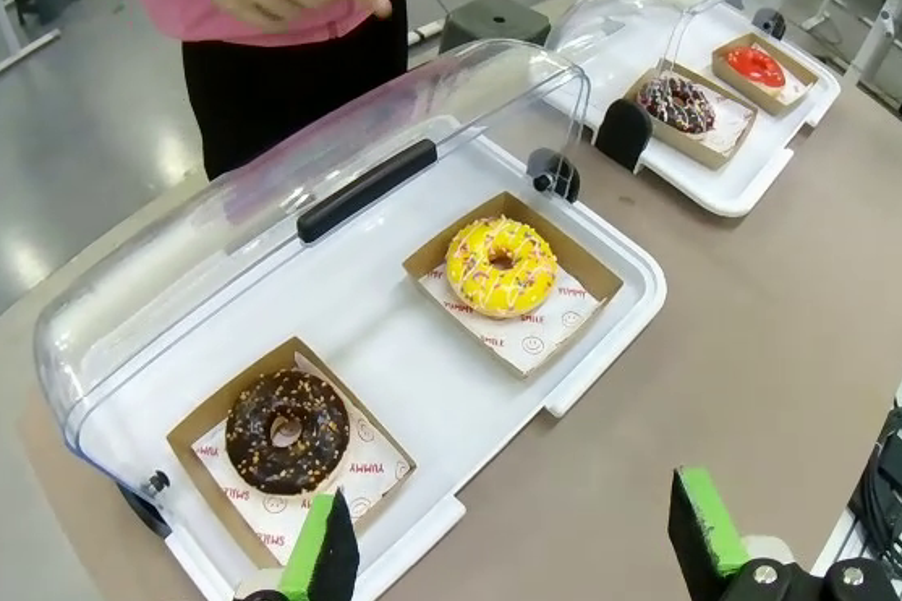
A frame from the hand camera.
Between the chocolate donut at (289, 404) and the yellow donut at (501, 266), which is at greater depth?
yellow donut
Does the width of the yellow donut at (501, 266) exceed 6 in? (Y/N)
N
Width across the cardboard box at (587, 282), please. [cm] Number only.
14.4
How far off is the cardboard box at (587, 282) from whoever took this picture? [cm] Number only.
51.6
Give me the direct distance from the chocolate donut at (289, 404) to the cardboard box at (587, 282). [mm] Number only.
273
